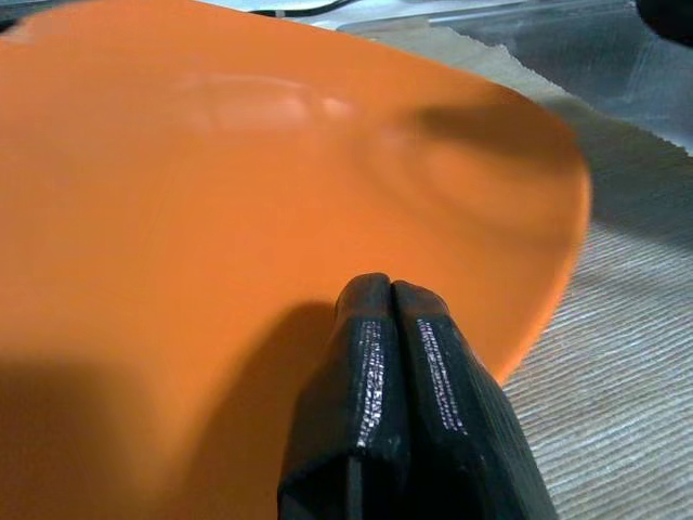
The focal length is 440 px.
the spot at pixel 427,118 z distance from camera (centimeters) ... 19
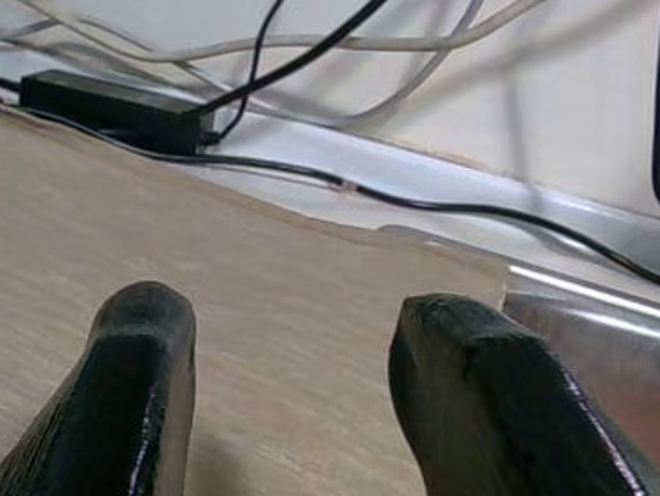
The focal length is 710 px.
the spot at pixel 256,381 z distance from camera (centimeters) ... 24
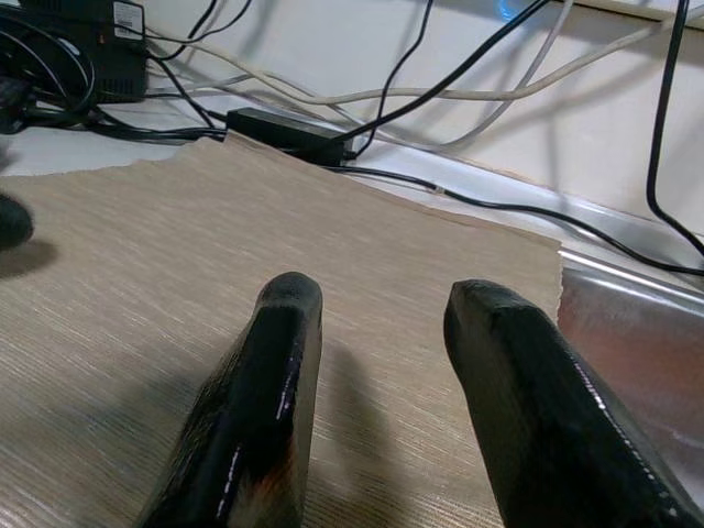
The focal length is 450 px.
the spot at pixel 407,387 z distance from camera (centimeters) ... 18
